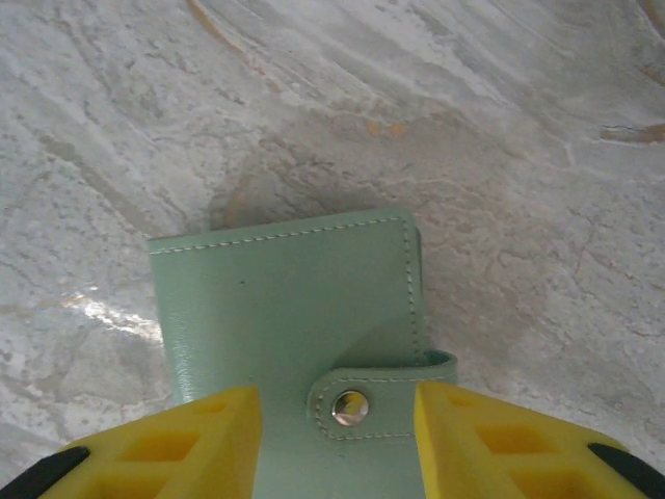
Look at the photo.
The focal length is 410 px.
Prompt: What is the range offset of the card holder at 282,313 behind the spot at 445,396? (Unit: millimetres) Answer in JSON.
Response: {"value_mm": 27}

Prompt: Compute the depth of the metal snap at 350,406 in camera coordinates. (Unit: millimetres) Answer in JSON.
Response: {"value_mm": 110}

Prompt: Distance of the spot at 612,92 from the lens? (Unit: millimetres) Answer in JSON.
Response: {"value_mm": 125}

Prompt: Distance between the card holder at 282,313 and the spot at 457,80 please
(Unit: millimetres) Answer in JSON.
Response: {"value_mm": 87}

